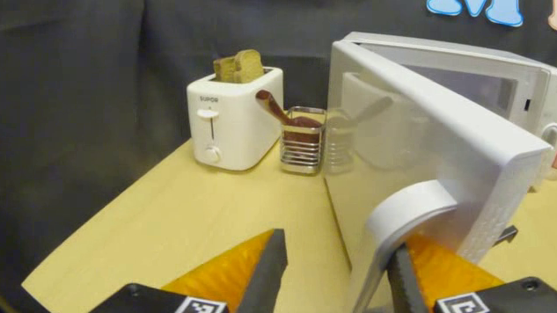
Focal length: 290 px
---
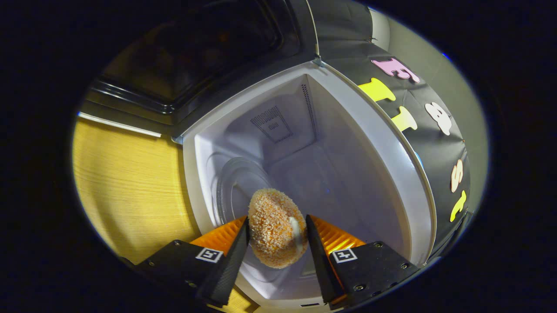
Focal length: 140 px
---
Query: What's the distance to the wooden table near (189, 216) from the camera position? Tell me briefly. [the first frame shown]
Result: Estimated at 42.2 centimeters.
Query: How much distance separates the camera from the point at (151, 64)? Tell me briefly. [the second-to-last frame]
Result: Roughly 83.8 centimeters.
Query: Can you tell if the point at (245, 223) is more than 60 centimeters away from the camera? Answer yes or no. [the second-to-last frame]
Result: No
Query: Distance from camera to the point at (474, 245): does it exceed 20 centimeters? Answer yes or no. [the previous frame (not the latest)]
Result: No
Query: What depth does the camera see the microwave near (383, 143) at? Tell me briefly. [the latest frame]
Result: 9.1 centimeters.
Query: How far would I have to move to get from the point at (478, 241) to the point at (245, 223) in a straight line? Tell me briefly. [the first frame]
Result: 34.8 centimeters
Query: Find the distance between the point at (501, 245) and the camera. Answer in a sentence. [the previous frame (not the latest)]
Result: It's 31.2 centimeters away.
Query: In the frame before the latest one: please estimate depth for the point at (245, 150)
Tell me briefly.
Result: 53.4 centimeters, roughly.
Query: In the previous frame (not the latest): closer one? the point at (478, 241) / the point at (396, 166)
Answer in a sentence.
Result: I'd say the point at (478, 241).
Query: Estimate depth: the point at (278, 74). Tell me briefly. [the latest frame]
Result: 14.4 centimeters, roughly.
